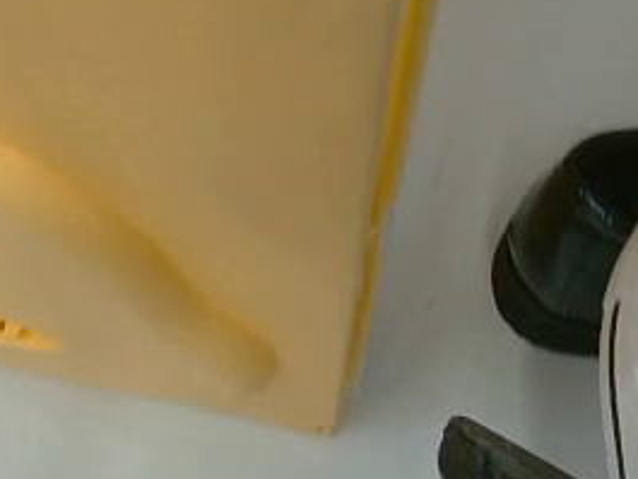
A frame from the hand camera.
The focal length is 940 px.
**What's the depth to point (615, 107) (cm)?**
~50.5 centimetres

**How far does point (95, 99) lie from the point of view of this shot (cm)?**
~20.1 centimetres

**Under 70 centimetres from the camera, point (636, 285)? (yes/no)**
Yes

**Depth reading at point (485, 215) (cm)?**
~47.8 centimetres

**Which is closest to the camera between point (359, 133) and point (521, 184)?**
Point (359, 133)

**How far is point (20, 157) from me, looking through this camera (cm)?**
~23.3 centimetres

